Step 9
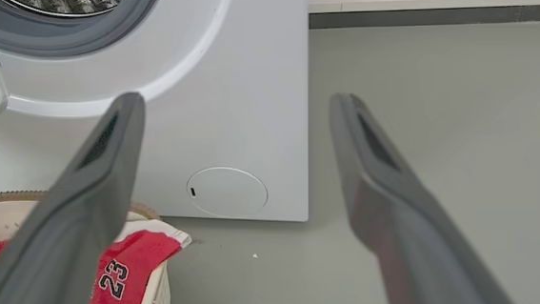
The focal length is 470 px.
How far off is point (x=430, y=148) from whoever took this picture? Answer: About 851 mm
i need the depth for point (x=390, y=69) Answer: About 1017 mm
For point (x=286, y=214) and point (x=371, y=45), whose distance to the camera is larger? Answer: Point (x=371, y=45)
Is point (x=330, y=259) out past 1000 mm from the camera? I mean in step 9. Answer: No
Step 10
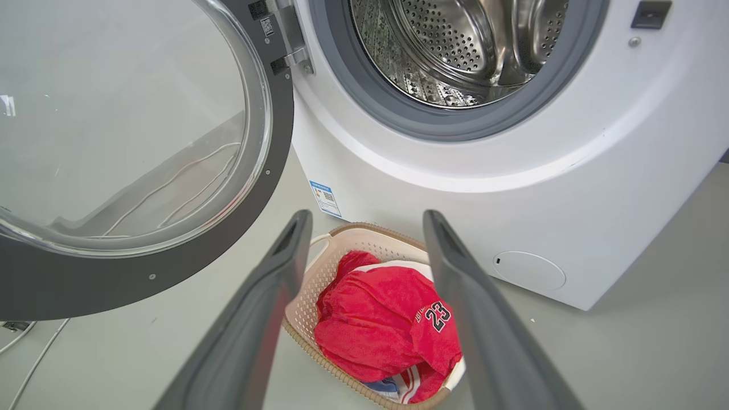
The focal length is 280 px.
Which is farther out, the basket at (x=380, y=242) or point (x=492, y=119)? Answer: The basket at (x=380, y=242)
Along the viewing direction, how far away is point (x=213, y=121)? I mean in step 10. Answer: About 405 mm
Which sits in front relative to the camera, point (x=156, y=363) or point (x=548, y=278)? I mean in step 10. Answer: Point (x=548, y=278)
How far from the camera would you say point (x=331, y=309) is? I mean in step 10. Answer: About 524 mm
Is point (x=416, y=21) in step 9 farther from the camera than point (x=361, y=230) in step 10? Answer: Yes
